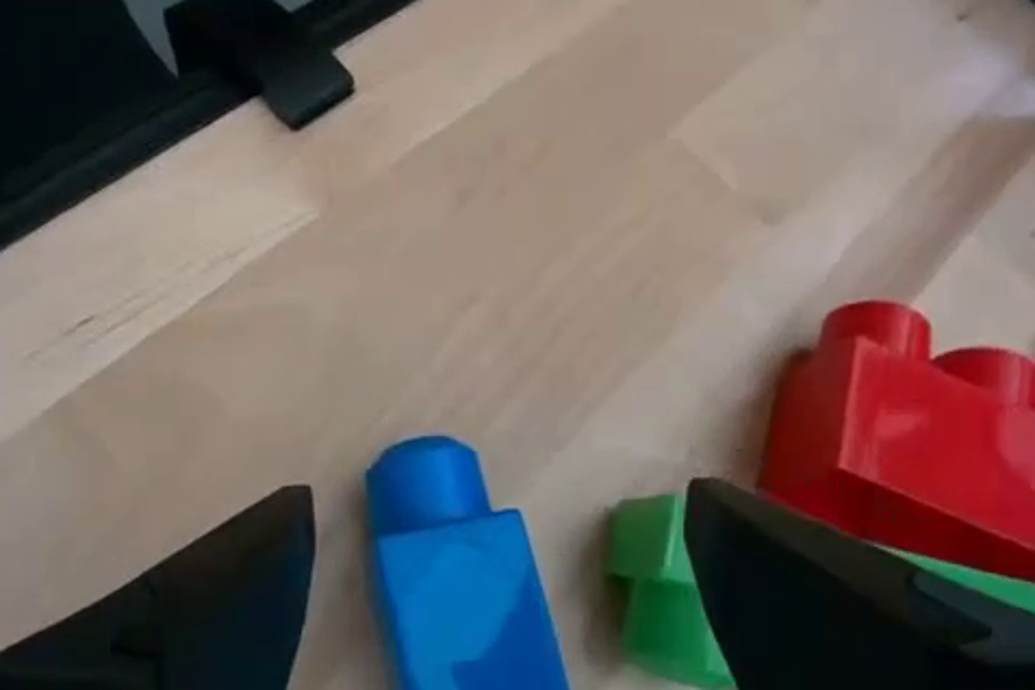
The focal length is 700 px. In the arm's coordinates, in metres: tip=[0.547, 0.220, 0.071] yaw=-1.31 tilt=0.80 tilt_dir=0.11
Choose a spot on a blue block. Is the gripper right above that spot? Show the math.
Blue block: pixel (463, 586)
Spot straight below the gripper: (449, 561)
Error right in the picture ~ 0.004 m
Error up in the picture ~ -0.006 m
Picture right, in the arm's axes = (cos(yaw), sin(yaw)) = (cos(-1.31), sin(-1.31)) = (0.258, -0.966)
Picture up, in the arm's axes = (-sin(yaw), cos(yaw)) = (0.966, 0.258)
Move = error right * picture right + error up * picture up = 0.004 * (0.258, -0.966) + (-0.006) * (0.966, 0.258) = (-0.005, -0.005) m
Goal = tip + move = (0.547, 0.220) + (-0.005, -0.005) = (0.542, 0.215) m
Distance to move = sqrt((-0.005)**2 + (-0.005)**2) = 0.007 m
Lined up (within 0.02 m)? 0.007 < 0.02, so yes
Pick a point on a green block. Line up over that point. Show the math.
Green block: pixel (671, 586)
Spot straight below the gripper: (449, 561)
Error right in the picture ~ 0.051 m
Error up in the picture ~ -0.004 m
Picture right, in the arm's axes = (cos(yaw), sin(yaw)) = (cos(-1.31), sin(-1.31)) = (0.258, -0.966)
Picture up, in the arm's axes = (-sin(yaw), cos(yaw)) = (0.966, 0.258)
Move = error right * picture right + error up * picture up = 0.051 * (0.258, -0.966) + (-0.004) * (0.966, 0.258) = (0.009, -0.050) m
Goal = tip + move = (0.547, 0.220) + (0.009, -0.050) = (0.556, 0.170) m
Distance to move = sqrt(0.009**2 + (-0.050)**2) = 0.051 m
Already lined up (within 0.02 m)? 0.051 >= 0.02, so no
